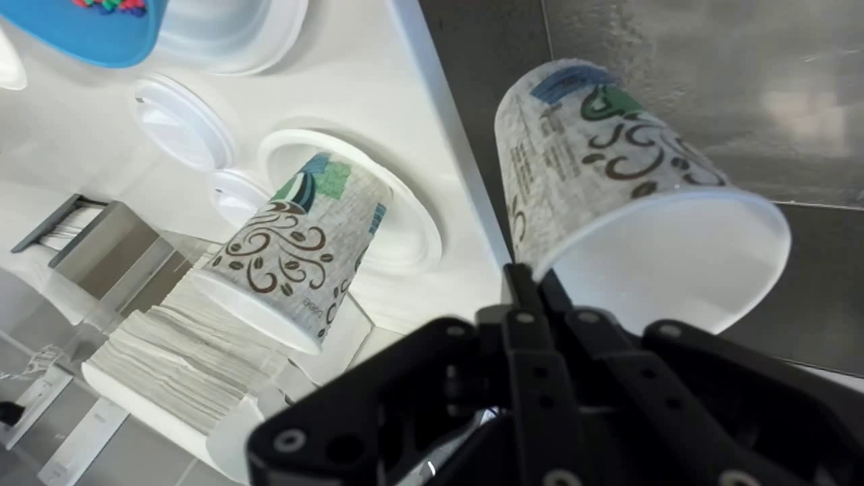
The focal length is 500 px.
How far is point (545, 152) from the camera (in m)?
0.177
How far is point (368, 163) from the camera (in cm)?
29.8
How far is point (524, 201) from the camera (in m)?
0.176
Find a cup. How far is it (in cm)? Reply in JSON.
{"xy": [661, 244], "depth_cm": 19.5}
